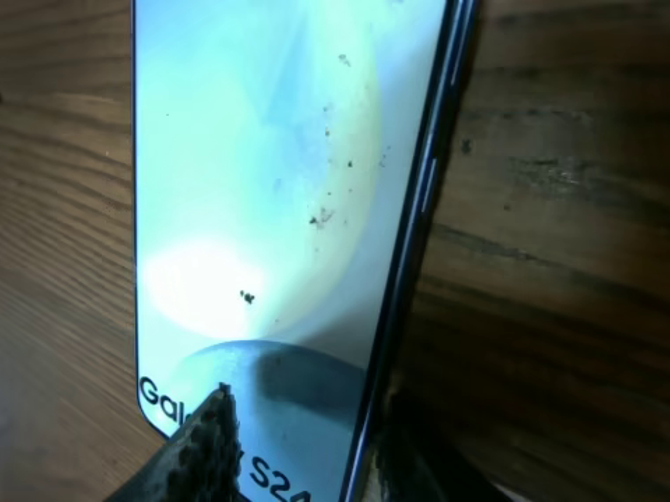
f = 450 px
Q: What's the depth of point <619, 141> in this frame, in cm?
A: About 6.6 cm.
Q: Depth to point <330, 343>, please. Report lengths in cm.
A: About 9.1 cm.
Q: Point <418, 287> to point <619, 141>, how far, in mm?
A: About 40 mm.
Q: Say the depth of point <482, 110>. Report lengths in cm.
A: About 7.5 cm.
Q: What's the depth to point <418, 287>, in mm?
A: About 87 mm.
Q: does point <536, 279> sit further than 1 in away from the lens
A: Yes.
